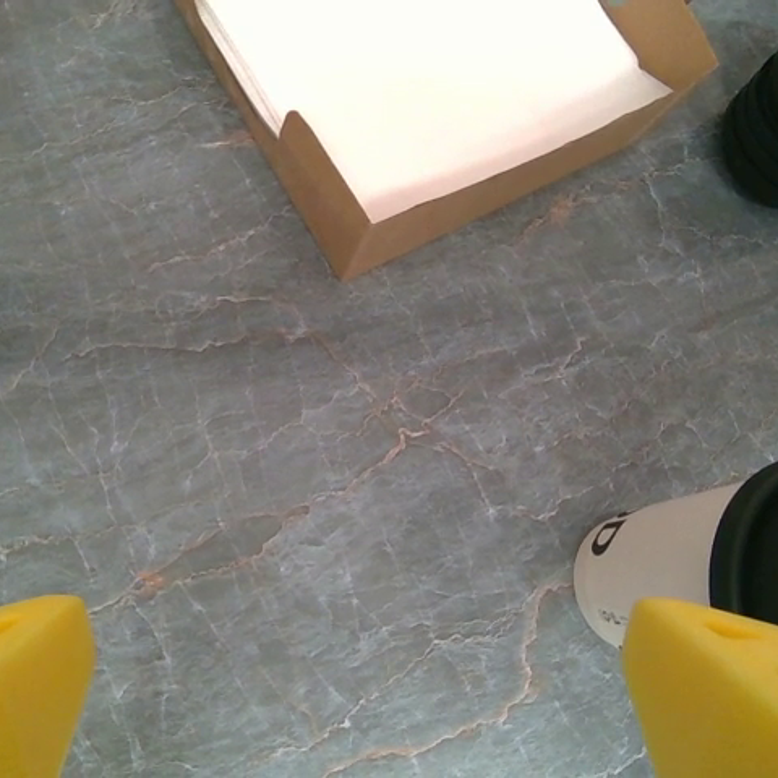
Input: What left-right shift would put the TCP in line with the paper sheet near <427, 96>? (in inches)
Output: right: 1.3
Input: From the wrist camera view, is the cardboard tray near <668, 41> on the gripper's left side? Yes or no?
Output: no
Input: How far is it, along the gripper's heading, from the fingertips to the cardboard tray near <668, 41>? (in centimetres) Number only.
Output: 30.3
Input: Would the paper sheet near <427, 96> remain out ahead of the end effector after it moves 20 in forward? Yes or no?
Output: no
